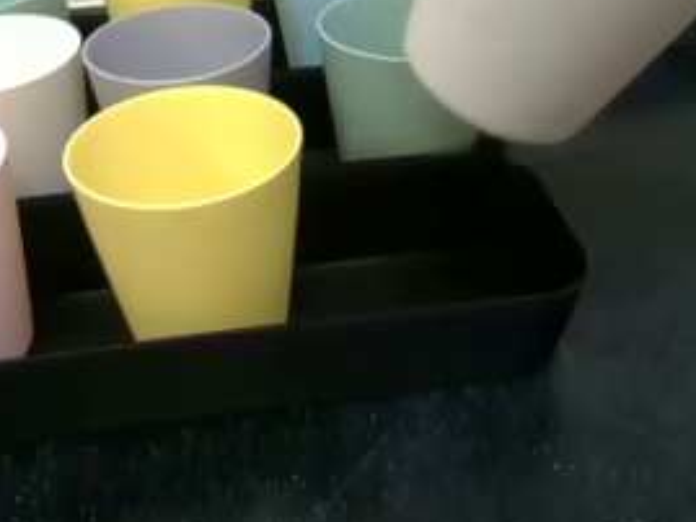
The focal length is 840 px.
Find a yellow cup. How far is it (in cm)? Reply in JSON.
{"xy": [182, 158], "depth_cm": 30.2}
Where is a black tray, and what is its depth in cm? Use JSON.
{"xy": [441, 262], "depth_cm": 34.1}
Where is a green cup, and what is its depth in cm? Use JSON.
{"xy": [394, 122], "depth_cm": 33.4}
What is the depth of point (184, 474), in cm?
26.6
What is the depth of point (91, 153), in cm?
27.7
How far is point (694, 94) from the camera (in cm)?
46.6
